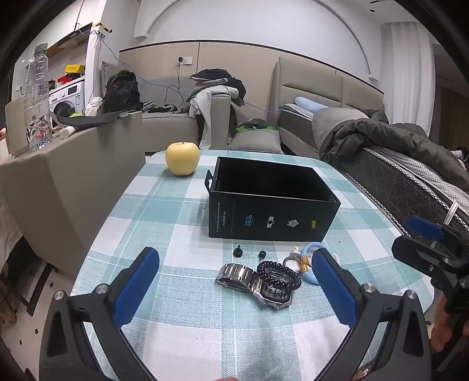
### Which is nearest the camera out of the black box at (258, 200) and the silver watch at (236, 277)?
the silver watch

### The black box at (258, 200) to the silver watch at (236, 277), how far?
0.091 m

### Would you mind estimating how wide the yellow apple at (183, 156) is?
0.071 m

